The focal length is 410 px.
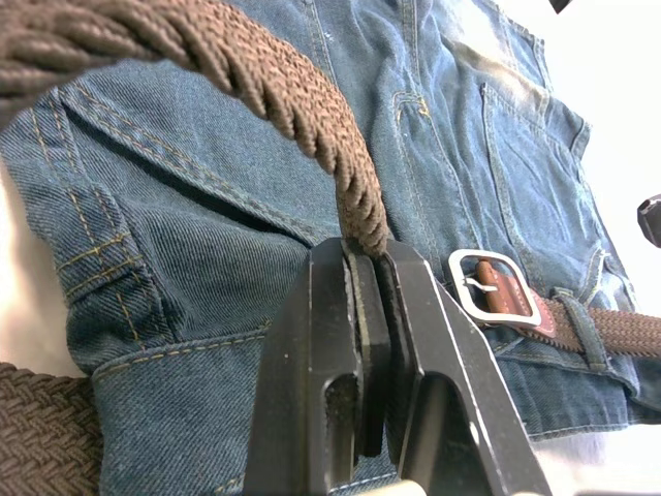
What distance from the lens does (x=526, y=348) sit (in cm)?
21.2

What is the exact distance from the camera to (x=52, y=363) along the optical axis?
0.113 meters

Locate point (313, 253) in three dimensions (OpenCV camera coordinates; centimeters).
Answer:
(-0.3, 0.2, 7.8)

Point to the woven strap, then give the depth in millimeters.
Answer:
[356,207], 74 millimeters

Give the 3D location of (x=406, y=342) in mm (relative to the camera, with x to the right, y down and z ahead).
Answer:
(12, 15, 62)

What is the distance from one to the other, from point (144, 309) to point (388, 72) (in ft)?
0.692

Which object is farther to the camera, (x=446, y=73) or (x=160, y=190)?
(x=446, y=73)

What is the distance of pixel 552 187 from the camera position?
343mm

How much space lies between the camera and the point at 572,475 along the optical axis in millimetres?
219

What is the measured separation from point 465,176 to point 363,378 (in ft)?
0.728

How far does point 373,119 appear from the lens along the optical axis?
0.778ft

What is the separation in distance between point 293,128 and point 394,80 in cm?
21.5

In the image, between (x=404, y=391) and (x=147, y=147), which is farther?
(x=147, y=147)

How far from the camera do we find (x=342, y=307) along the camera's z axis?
66mm

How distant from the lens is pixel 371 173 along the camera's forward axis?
74 millimetres

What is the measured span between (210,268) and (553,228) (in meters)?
0.280

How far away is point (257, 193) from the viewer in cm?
17.1

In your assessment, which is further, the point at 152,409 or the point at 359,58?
the point at 359,58
